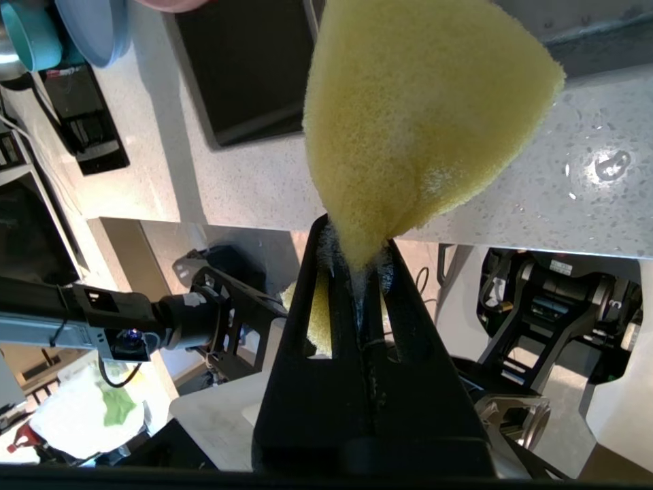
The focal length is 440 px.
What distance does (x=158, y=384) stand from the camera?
1371 millimetres

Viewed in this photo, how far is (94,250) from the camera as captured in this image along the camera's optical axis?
122.3 centimetres

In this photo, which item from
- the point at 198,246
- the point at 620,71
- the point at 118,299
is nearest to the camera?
the point at 620,71

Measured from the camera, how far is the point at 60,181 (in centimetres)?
117.7

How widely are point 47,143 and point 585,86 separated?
1.25 meters

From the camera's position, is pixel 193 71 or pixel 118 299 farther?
pixel 118 299

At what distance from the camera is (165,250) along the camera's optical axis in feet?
10.39

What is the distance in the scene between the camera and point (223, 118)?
1.787ft

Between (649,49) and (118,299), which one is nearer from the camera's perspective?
(649,49)

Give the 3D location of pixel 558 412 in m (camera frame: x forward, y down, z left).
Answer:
(1.144, 0.429, -0.593)

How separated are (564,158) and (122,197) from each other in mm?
799

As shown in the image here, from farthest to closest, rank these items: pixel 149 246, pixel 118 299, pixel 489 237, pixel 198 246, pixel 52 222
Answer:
1. pixel 149 246
2. pixel 198 246
3. pixel 52 222
4. pixel 118 299
5. pixel 489 237

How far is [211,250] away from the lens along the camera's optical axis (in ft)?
7.95

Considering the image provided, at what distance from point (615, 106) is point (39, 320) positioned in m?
0.59

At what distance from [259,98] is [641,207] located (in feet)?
1.49

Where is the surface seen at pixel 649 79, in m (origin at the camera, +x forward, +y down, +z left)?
(0.218, -0.080, -0.157)

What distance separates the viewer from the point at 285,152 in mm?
435

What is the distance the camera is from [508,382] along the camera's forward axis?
892mm

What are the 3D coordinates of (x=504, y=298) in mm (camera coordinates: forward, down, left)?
(1085, 130, -431)

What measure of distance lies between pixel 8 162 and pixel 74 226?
241 mm

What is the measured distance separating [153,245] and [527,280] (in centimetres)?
289.5

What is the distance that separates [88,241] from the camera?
1.23 m

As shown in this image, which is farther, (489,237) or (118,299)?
(118,299)
